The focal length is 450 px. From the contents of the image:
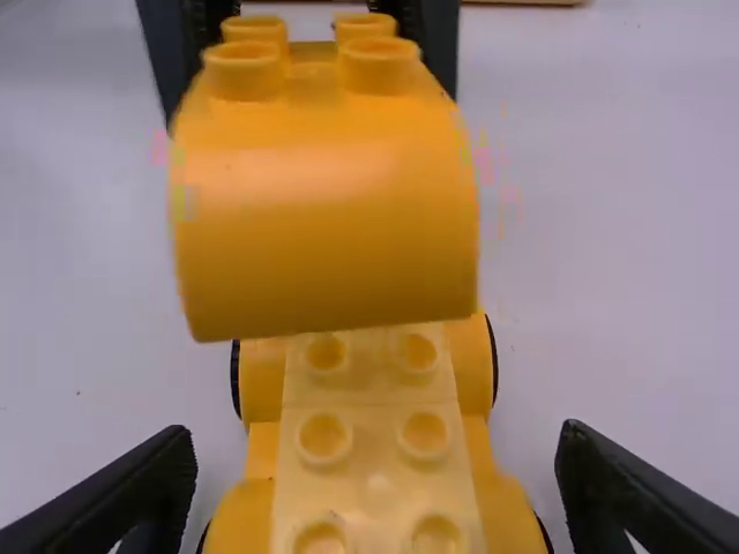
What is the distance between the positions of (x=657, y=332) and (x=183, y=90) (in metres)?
0.149

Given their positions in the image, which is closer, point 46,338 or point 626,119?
point 46,338

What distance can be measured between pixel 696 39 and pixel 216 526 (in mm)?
419

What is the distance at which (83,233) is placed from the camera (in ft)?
0.561

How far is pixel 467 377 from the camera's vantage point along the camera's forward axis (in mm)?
96

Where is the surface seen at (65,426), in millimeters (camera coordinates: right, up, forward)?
(-81, -38, 119)

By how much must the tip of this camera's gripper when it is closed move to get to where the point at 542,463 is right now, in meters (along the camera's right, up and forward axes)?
(0.043, -0.011, 0.020)

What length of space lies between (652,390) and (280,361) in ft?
0.351

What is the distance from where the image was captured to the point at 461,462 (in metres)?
0.073

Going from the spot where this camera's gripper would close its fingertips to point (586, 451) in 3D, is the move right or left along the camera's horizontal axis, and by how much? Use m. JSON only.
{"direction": "right", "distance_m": 0.038}

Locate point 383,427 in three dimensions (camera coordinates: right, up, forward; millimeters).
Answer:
(2, -25, 77)

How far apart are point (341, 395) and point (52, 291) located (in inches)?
4.91

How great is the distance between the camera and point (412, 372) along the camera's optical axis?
3.25 inches

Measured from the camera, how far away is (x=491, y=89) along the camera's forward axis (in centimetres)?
26.2

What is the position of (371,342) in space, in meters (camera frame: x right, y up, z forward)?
(0.000, -0.011, 0.087)

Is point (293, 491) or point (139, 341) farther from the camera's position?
point (139, 341)

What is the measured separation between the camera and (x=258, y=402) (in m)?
0.096

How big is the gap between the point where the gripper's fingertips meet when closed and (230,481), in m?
0.041

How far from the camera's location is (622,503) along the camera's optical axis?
2.75 inches

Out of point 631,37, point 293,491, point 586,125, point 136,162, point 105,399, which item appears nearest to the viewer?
point 293,491

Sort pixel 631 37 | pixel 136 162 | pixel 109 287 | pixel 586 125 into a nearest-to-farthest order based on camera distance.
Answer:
pixel 109 287, pixel 136 162, pixel 586 125, pixel 631 37

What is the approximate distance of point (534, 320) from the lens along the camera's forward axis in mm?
146

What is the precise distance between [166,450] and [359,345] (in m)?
0.041

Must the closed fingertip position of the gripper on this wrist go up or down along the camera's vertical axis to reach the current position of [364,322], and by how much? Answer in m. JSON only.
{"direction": "up", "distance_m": 0.030}

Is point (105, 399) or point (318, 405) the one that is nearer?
point (318, 405)

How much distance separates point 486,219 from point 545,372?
70 mm

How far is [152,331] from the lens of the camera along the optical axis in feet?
0.461
